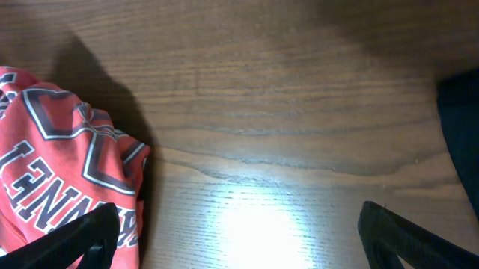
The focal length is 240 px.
| the cloth seen at column 72, row 160 along-axis offset from the fingertips | 10 centimetres |
| lateral gap from the gripper to the cloth seen at column 72, row 160 | 14 centimetres left |
